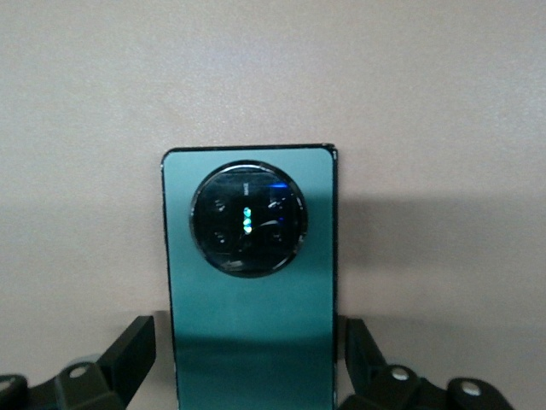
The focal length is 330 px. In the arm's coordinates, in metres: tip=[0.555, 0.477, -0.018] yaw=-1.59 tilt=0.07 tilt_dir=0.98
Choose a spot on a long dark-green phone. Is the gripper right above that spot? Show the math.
Long dark-green phone: at (250, 290)
Where the gripper would land: (253, 326)
Error right in the image ≈ 0.003 m
Error up in the image ≈ 0.026 m
Image right, in the arm's axes = (cos(yaw), sin(yaw)) = (cos(-1.59), sin(-1.59)) = (-0.019, -1.000)
Image up, in the arm's axes = (-sin(yaw), cos(yaw)) = (1.000, -0.019)
Move = error right * image right + error up * image up = 0.003 * (-0.019, -1.000) + 0.026 * (1.000, -0.019) = (0.026, -0.003) m
Goal = tip + move = (0.555, 0.477) + (0.026, -0.003) = (0.581, 0.474) m
Length of the move = sqrt(0.026^2 + (-0.003)^2) = 0.026 m
Lined up (within 0.02 m)? 0.026 >= 0.02, so no
